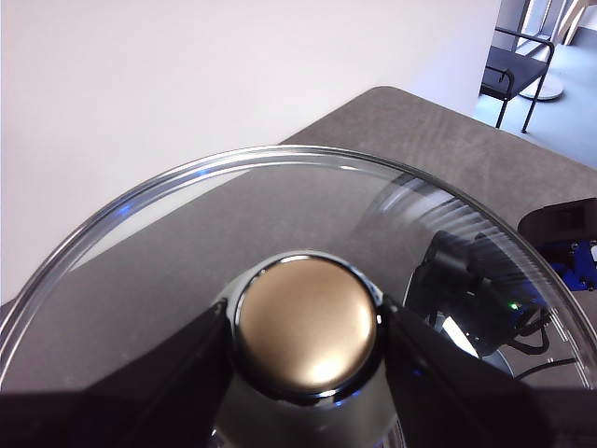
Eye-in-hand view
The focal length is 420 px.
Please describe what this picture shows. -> A clear, round lid with a copper-coloured knob is seen close up between dark gripper fingers, above a grey surface with black equipment to the right and a black chair in the background.
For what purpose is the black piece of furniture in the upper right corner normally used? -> Sitting
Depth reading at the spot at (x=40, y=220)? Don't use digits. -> six hundred seventy-five millimetres
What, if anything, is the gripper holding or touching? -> The knob of a clear lid
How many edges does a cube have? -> Twelve
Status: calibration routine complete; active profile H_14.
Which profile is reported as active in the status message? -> H_14
